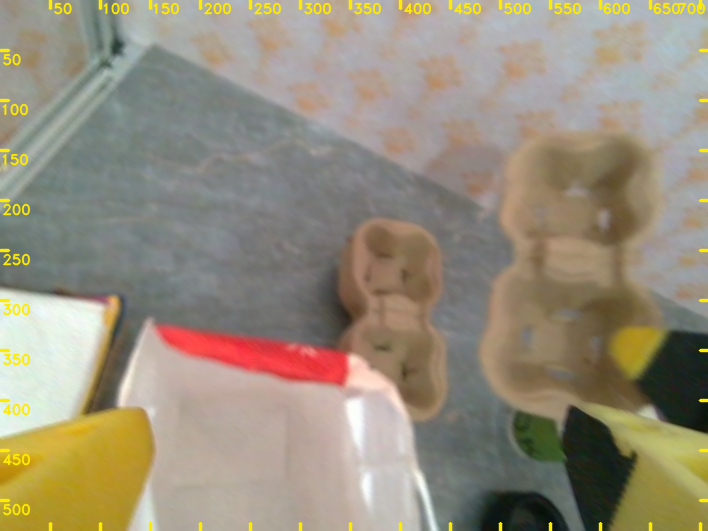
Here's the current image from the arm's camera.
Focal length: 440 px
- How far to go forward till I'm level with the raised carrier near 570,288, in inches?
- 7.6 inches
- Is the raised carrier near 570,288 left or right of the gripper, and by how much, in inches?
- Right by 5.8 inches
